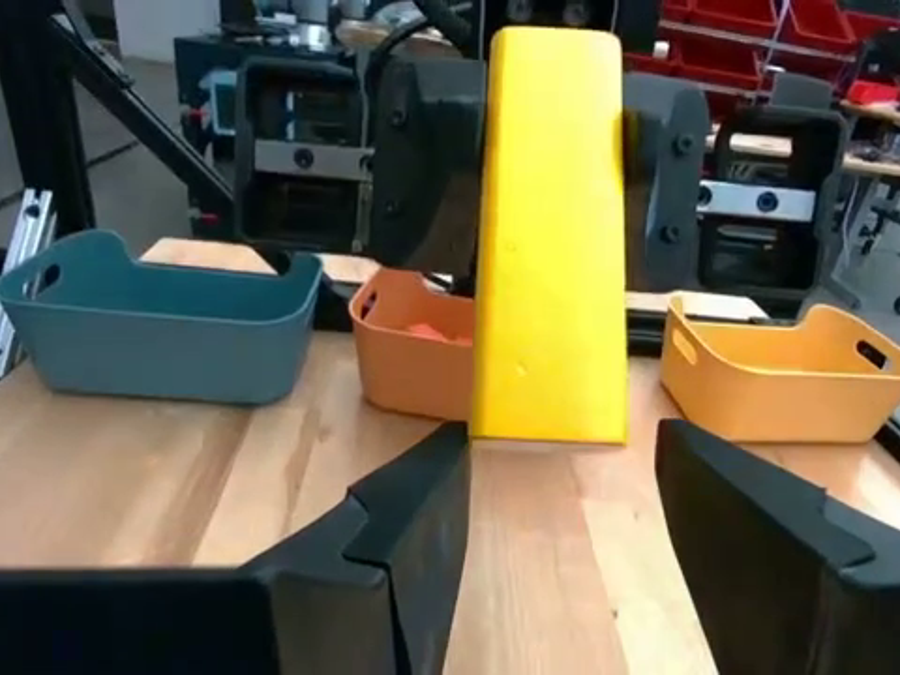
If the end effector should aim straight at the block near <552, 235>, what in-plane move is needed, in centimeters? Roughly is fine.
left by 0 cm and up by 3 cm
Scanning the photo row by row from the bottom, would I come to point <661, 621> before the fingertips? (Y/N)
Y
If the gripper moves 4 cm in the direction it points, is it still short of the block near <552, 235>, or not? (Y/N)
N
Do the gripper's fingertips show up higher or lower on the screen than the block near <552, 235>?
lower
